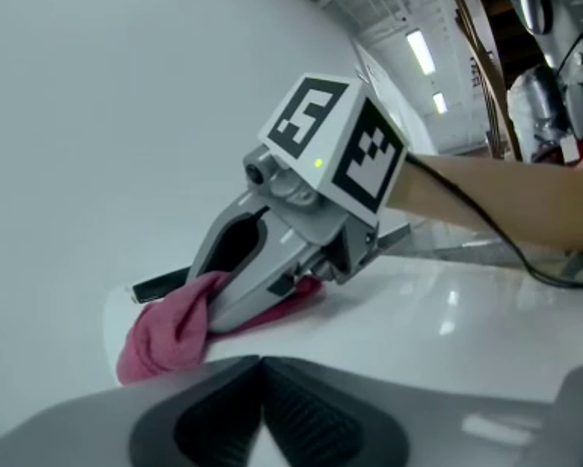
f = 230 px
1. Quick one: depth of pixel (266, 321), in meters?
approximately 0.177m
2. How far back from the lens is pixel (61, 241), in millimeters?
approximately 315mm
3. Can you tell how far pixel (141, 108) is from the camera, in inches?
approximately 18.9in
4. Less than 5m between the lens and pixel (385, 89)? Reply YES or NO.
YES
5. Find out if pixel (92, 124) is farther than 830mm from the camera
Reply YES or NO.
NO
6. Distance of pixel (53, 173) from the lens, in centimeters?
approximately 31.4cm
